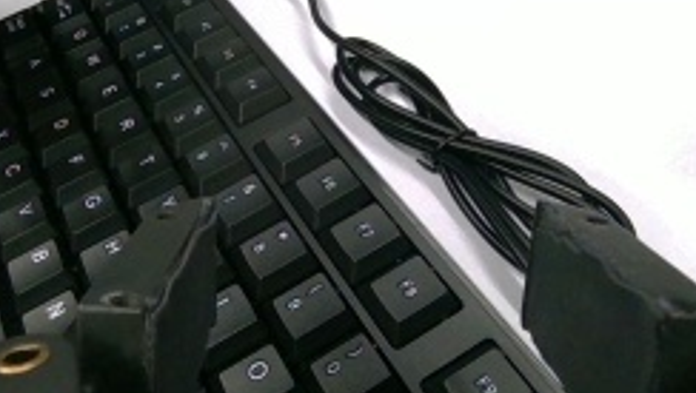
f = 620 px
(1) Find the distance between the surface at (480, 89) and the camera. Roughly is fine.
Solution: 21 cm
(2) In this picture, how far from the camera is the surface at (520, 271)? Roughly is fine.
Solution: 17 cm
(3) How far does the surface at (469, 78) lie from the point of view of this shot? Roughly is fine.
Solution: 22 cm
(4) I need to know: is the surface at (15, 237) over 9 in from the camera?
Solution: no
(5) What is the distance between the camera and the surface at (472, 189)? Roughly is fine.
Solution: 18 cm
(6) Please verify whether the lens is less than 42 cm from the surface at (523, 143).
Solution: yes
